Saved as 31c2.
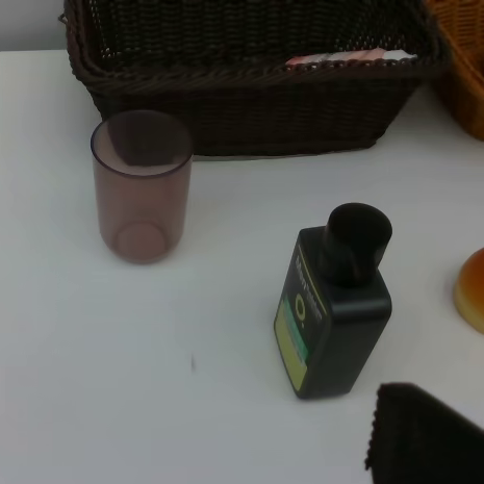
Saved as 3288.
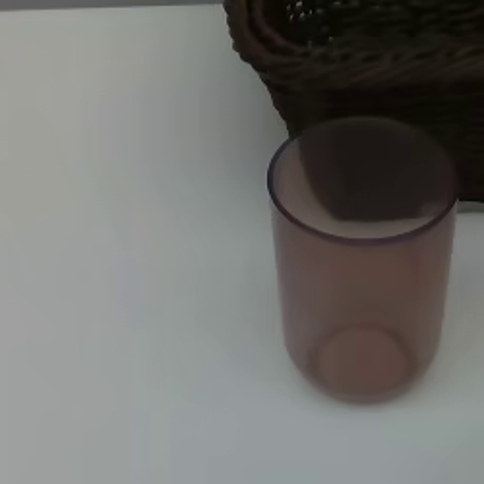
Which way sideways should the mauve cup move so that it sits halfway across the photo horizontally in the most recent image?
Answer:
left
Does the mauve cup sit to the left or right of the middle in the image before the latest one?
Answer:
left
